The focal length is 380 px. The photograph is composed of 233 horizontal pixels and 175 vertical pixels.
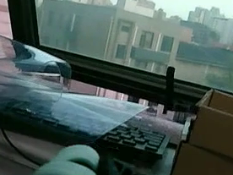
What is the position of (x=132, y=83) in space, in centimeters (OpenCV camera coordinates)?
(2.8, -0.7, 63.8)

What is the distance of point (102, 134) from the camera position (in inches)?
17.01

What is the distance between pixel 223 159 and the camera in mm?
355

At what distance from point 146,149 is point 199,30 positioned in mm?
295

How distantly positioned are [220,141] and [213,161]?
0.82 inches

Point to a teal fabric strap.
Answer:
(67, 174)

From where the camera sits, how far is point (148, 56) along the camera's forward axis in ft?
2.207

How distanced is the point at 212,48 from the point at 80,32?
0.774 ft

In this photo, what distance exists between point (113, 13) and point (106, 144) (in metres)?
0.321

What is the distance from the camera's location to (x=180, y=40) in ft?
2.136

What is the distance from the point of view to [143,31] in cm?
66.8

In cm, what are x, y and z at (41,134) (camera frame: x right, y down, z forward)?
(-8.8, 5.5, 44.4)

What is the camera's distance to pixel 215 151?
354 mm

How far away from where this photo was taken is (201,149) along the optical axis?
1.171 ft

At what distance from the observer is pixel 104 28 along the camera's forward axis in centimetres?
68.6
